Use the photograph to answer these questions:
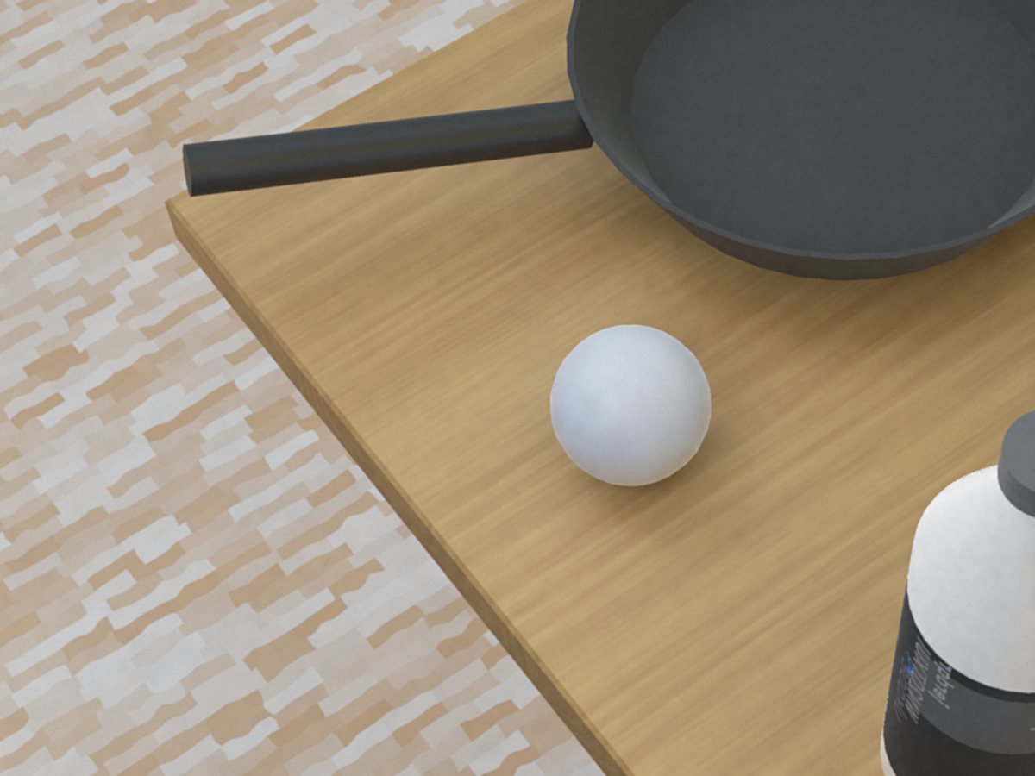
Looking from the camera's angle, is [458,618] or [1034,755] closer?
[1034,755]

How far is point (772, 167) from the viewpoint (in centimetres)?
92.2

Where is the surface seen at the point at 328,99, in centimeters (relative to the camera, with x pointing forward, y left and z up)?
(198.7, 17.8, 27.2)

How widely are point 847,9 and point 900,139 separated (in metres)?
0.08

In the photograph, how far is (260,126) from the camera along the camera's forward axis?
6.477 feet

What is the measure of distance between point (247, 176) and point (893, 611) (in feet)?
1.02

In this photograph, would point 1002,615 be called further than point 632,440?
No

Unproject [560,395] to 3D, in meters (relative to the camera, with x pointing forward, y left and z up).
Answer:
(0.809, -0.016, -0.003)

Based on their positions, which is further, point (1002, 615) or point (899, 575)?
point (899, 575)

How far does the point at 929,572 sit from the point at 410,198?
1.198 ft

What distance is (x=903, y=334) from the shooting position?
871 mm

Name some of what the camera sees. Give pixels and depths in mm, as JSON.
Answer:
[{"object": "ball", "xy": [630, 405], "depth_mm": 791}]

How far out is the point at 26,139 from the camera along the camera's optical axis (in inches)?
78.17

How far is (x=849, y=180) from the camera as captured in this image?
915mm

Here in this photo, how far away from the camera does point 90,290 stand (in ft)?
6.16

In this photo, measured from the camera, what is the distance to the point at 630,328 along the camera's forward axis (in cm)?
81.2

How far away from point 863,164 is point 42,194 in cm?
118.5

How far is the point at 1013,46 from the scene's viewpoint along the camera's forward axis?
0.95 metres
